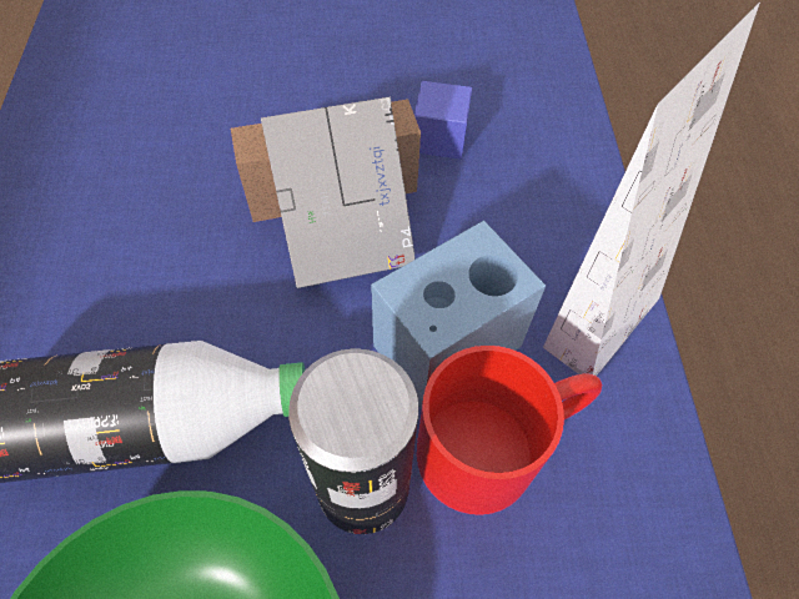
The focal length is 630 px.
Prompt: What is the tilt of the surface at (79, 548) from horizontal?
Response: 66 deg

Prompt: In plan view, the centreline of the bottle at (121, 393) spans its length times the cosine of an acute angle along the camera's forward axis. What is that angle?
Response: 81 deg

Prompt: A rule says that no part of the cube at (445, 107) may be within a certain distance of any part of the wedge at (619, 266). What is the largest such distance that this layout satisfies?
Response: 146 mm

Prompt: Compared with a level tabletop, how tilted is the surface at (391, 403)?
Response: 0 deg

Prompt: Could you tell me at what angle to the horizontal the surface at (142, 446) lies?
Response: 63 deg

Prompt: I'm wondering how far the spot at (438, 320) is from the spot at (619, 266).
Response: 97 mm

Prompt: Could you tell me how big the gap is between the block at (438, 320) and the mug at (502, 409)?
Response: 4 mm

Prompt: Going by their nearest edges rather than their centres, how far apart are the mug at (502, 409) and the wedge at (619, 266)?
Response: 24 mm

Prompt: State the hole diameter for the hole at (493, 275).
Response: 28 mm

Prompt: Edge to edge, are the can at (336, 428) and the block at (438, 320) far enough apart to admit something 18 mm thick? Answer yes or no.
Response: yes

